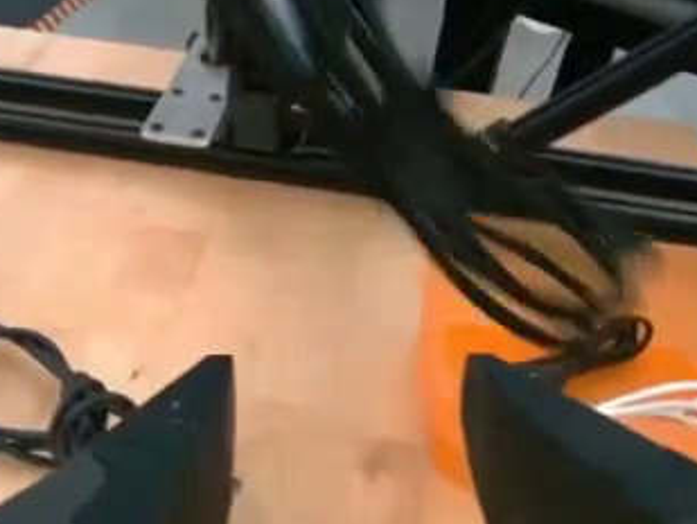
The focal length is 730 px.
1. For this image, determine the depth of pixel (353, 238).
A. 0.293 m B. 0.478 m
B. 0.478 m
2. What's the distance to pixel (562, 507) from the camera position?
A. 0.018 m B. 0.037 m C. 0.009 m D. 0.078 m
D. 0.078 m
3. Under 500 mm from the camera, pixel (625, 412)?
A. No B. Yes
B. Yes
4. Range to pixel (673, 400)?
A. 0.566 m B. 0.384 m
B. 0.384 m
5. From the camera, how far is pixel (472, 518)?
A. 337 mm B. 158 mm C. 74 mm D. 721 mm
A. 337 mm
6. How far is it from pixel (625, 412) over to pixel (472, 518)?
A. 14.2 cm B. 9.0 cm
B. 9.0 cm
